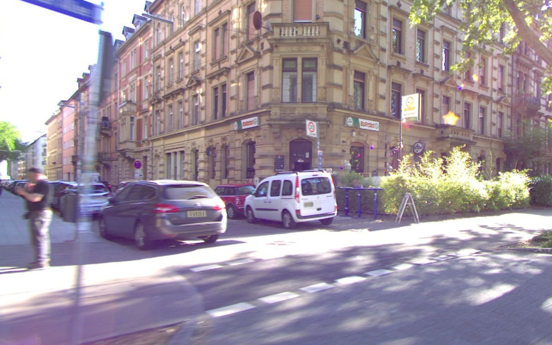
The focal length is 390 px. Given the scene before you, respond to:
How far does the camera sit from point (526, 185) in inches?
897

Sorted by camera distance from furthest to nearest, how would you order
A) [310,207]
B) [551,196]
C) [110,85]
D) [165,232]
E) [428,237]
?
[551,196]
[310,207]
[428,237]
[165,232]
[110,85]

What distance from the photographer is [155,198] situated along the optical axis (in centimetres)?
815

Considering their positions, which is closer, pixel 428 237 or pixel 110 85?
pixel 110 85

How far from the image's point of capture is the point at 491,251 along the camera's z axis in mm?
7970

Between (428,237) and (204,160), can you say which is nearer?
(428,237)

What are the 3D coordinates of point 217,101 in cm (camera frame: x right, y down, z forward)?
(-371, -436, 2565)

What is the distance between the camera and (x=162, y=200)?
8.01 m

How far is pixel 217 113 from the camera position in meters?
25.7

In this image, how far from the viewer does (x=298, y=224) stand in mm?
14106

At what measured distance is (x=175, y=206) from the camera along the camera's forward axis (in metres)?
8.07

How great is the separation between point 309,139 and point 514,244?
1263cm

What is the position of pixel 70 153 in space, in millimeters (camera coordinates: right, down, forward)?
(-36279, -3092, 72018)

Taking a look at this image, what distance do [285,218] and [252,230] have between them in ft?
6.07

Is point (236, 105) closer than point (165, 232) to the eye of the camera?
No

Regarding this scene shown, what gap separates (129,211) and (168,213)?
154 centimetres

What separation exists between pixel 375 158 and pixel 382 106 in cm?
300

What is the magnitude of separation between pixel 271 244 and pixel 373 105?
15.7 m

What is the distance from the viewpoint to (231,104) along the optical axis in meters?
23.9

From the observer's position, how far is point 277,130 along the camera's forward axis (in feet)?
64.2

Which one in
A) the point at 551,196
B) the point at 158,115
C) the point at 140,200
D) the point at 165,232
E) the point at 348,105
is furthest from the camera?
the point at 158,115

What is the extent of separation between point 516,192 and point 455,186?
6.18 m

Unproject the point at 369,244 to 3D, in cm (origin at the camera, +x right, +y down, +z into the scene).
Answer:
(208, 155, 849)
